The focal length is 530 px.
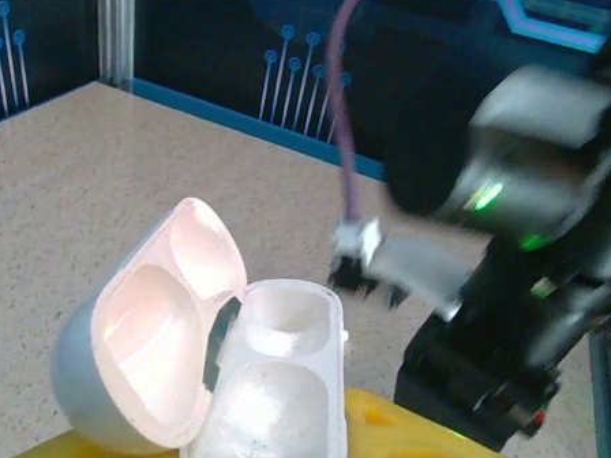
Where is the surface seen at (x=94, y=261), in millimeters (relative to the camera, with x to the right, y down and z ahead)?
(-194, 30, 472)

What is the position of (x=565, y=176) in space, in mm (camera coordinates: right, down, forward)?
(93, -19, 198)

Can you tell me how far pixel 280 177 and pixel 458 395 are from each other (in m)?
0.43

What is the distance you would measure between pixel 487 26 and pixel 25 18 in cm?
56.8

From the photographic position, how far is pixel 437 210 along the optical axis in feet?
0.64

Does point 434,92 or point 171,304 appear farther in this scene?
point 434,92

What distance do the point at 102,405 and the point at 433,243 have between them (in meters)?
0.57

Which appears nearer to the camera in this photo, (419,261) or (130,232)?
(419,261)

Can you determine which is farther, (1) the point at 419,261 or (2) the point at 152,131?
(2) the point at 152,131

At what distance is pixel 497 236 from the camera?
0.21m

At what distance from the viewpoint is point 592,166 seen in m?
0.20

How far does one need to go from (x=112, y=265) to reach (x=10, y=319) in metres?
0.10

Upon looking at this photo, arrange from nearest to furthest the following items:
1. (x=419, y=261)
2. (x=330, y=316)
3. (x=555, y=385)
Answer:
(x=330, y=316) → (x=555, y=385) → (x=419, y=261)

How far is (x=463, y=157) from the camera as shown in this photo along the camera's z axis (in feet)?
0.62

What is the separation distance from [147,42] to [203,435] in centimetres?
83.2

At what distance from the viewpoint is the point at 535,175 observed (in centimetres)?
19.4

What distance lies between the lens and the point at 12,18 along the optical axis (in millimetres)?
629

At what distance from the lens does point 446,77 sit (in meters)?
0.20

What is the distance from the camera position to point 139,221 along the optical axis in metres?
0.53

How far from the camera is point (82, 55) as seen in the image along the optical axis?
0.77m

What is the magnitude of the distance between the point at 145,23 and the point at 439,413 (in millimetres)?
724

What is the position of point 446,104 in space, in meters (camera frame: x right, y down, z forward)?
(0.052, -0.046, 0.201)

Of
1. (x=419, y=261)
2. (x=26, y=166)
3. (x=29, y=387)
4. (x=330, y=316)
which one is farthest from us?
(x=26, y=166)
